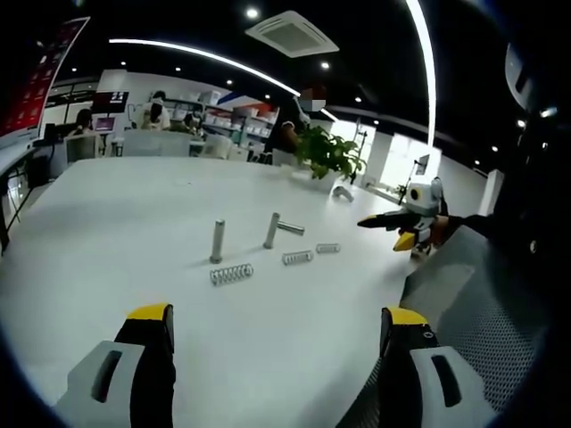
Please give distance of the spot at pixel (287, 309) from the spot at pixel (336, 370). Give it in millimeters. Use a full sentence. As the crow flies, the spot at pixel (287, 309) to the spot at pixel (336, 370) is 87 millimetres.
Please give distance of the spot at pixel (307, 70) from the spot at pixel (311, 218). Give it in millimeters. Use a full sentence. As the crow flies, the spot at pixel (307, 70) to the spot at pixel (311, 218) is 4099 millimetres.
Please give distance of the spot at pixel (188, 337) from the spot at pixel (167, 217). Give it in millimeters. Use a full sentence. As the crow flies, the spot at pixel (188, 337) to the spot at pixel (167, 217) is 244 millimetres.
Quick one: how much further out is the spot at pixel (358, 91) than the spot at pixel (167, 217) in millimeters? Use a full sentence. Relative to the spot at pixel (167, 217), the spot at pixel (358, 91) is further back by 2915 millimetres.
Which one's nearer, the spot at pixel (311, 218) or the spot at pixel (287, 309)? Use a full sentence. Of the spot at pixel (287, 309) and the spot at pixel (311, 218), the one nearer the lens is the spot at pixel (287, 309).
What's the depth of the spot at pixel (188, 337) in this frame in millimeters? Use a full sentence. Judging by eye, the spot at pixel (188, 337) is 124 millimetres from the camera.
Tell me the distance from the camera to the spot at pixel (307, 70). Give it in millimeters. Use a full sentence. The spot at pixel (307, 70) has a depth from the camera of 3045 millimetres.
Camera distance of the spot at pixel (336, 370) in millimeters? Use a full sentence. Judging by eye, the spot at pixel (336, 370) is 128 millimetres from the camera.
